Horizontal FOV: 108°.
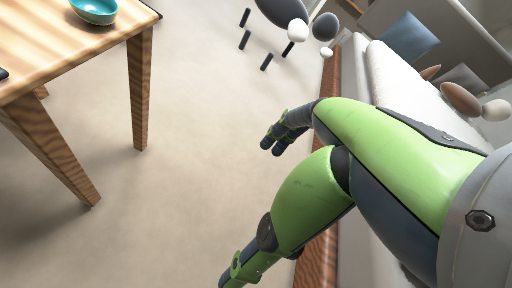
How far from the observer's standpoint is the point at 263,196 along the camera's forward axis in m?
1.292

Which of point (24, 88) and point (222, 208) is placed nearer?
point (24, 88)

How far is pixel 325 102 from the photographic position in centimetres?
11.0

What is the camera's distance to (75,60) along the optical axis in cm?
35.5

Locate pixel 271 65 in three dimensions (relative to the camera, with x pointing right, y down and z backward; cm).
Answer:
(17.5, -88.5, -213.2)

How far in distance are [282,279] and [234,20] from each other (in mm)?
2535

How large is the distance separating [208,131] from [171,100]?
0.331 metres

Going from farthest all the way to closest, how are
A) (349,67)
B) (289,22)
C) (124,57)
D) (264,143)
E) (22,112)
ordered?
(349,67) → (289,22) → (124,57) → (22,112) → (264,143)

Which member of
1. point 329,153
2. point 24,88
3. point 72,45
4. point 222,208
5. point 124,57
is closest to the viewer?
point 329,153

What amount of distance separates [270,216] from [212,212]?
1076mm

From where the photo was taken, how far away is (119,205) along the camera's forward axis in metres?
0.905

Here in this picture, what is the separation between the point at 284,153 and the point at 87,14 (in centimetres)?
137.7

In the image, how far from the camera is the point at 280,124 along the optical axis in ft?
0.615

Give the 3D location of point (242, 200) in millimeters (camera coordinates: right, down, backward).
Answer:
(-86, 361, -1208)

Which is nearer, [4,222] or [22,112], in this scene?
[22,112]

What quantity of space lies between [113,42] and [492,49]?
12.395 ft

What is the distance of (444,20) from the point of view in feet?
7.255

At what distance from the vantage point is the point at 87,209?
2.774ft

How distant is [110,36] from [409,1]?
10.100ft

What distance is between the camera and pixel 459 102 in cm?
199.1

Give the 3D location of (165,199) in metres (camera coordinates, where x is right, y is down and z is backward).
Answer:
(-0.482, 0.296, -1.008)

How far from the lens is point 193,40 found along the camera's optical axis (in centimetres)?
171.6

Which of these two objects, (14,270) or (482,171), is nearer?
(482,171)
